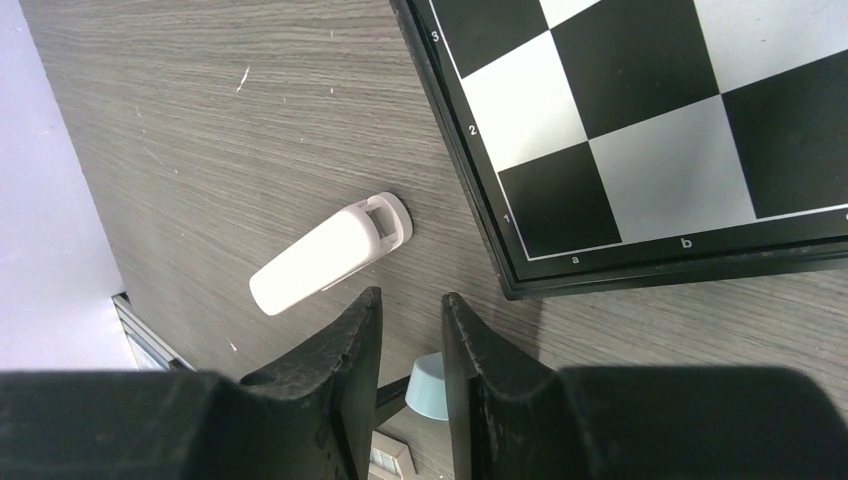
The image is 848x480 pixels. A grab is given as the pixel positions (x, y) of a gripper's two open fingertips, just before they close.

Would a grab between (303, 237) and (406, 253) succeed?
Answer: No

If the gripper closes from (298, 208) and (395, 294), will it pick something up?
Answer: Yes

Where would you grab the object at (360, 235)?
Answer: [[316, 212], [359, 290]]

